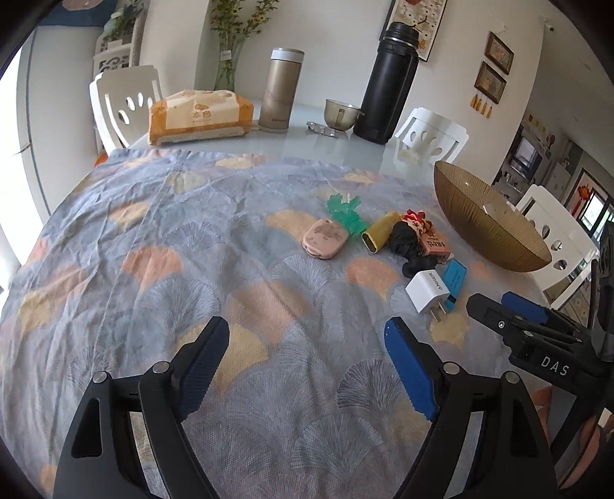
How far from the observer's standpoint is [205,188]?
243 mm

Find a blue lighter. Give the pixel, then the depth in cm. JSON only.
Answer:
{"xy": [454, 278], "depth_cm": 21.2}

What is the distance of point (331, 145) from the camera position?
467 mm

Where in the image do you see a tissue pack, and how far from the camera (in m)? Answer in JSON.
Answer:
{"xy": [199, 117], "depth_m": 0.325}

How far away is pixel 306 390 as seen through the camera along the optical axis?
123 millimetres

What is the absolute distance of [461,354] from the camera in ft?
0.522

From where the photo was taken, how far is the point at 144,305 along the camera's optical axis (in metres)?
0.132

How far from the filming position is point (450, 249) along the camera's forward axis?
0.891ft

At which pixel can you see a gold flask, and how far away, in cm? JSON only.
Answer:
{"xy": [281, 96], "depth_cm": 40.7}

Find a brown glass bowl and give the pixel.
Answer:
[495, 238]

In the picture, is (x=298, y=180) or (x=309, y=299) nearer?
(x=309, y=299)

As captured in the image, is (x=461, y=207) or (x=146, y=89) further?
(x=146, y=89)

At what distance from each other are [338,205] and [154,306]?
18.6 centimetres

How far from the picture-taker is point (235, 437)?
93 millimetres

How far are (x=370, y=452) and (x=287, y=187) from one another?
276mm

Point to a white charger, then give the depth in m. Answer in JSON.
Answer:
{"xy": [428, 291], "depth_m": 0.173}

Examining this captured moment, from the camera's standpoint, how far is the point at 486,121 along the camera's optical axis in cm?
94.9

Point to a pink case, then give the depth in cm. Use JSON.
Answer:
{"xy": [325, 242], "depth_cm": 20.8}

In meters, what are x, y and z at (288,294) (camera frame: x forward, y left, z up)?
(0.170, 0.012, -0.028)

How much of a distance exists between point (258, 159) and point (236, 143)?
3.11 inches

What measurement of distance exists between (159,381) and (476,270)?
13.37 inches

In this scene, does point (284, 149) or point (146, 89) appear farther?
point (146, 89)

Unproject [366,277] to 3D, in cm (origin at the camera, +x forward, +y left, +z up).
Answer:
(20.2, -5.4, -1.9)
